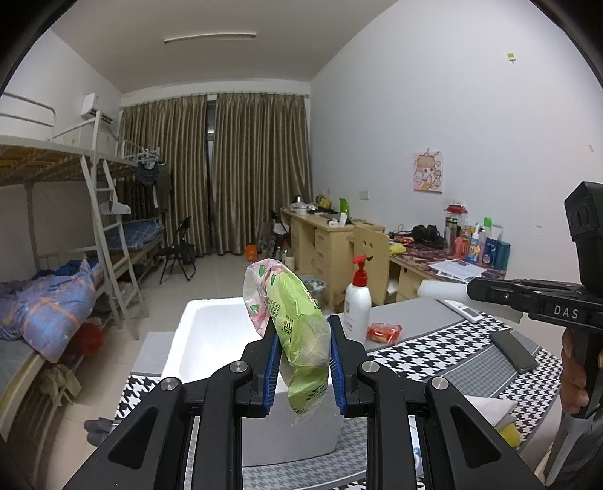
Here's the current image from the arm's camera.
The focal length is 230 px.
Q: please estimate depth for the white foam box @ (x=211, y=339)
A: 0.30 metres
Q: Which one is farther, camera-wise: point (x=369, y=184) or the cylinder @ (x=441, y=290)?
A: point (x=369, y=184)
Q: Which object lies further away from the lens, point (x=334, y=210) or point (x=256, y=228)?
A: point (x=256, y=228)
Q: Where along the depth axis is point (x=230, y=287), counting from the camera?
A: 2.51 metres
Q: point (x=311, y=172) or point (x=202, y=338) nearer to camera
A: point (x=202, y=338)
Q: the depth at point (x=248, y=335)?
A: 0.32 metres
